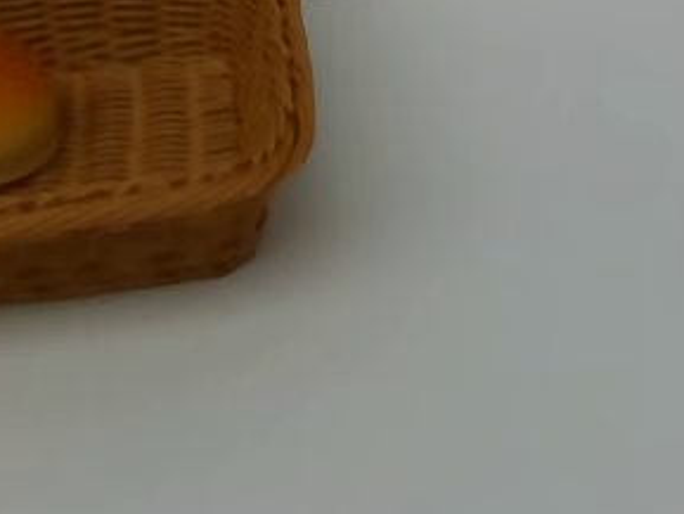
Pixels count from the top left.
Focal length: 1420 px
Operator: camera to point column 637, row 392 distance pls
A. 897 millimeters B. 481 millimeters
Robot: B
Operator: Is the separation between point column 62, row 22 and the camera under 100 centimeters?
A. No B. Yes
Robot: B
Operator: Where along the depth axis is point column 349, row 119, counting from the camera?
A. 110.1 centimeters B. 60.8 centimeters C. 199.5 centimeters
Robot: B
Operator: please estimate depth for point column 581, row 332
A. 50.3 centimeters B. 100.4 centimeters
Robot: A
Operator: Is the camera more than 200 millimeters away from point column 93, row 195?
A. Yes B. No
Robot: A
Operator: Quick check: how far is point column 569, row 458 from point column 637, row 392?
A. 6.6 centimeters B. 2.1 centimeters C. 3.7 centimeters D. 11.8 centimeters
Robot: C
